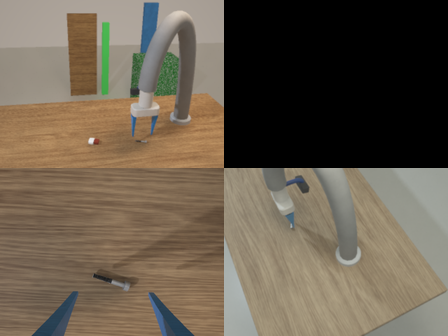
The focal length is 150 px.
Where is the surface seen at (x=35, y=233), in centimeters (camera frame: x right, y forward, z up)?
(-8.5, 17.2, 2.0)

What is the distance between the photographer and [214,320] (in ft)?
0.636

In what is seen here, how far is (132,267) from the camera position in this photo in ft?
0.588

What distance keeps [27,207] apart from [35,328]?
0.151 m

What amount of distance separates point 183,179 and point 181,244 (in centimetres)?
6.7

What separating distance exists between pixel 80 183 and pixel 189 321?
0.209 m

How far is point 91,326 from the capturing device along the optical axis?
0.197m

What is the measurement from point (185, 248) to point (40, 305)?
18.8 cm

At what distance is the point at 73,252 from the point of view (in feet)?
0.577

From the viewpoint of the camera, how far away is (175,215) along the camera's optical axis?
0.546 feet

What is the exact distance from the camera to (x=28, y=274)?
0.182m

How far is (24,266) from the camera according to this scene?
18.0 centimetres

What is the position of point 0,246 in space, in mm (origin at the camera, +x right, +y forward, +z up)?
(-126, 175, 6)

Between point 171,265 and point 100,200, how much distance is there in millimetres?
108

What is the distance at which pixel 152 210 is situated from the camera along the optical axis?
16.5cm

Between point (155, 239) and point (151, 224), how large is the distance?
18mm

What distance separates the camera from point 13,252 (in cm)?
17.6

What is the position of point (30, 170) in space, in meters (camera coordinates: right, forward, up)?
(-0.082, 0.158, 0.082)
